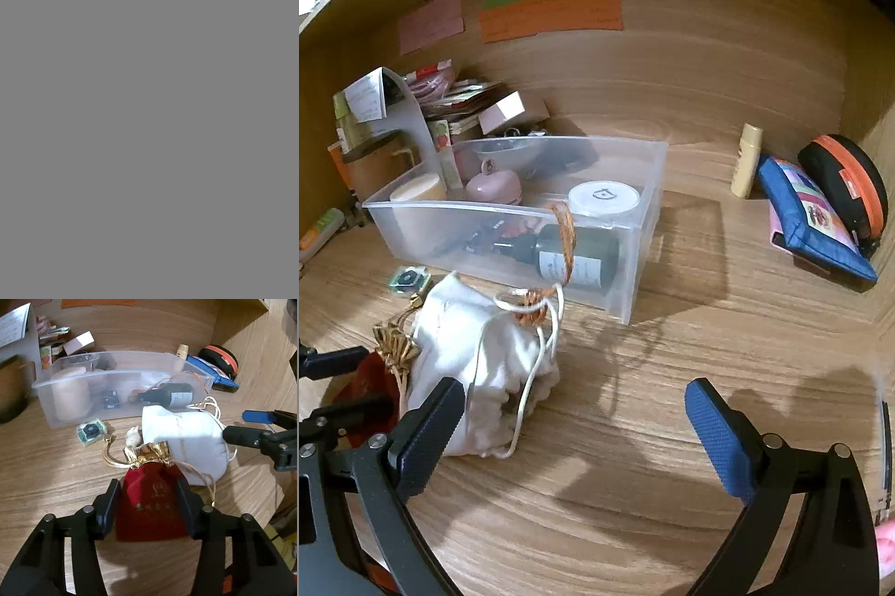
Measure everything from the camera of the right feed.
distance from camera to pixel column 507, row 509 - 107 mm
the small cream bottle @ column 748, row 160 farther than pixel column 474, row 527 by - 189 mm
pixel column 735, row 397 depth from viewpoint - 151 mm
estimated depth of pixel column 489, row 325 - 125 mm
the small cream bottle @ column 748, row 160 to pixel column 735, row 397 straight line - 286 mm
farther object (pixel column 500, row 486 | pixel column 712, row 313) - pixel column 712, row 313
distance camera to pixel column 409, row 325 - 185 mm
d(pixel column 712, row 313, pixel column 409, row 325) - 232 mm
